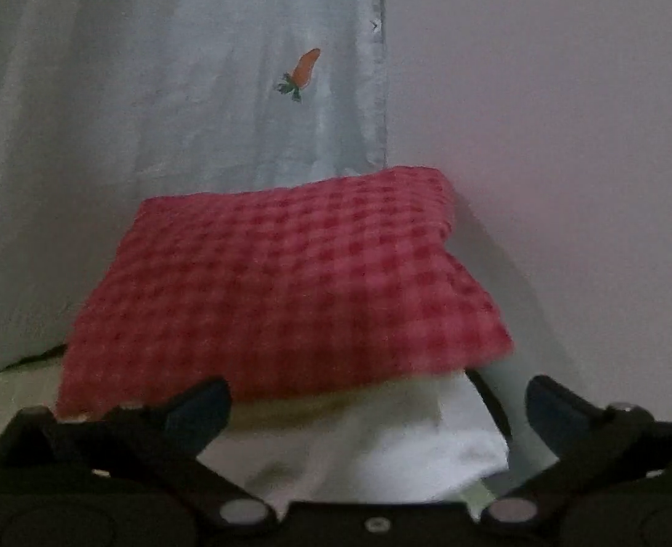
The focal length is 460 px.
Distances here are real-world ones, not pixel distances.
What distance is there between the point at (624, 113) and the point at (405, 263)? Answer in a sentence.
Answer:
I get 0.146 m.
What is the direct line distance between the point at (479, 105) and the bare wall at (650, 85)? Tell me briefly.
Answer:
roughly 0.139 m
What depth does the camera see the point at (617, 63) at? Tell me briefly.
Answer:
Around 0.172 m.
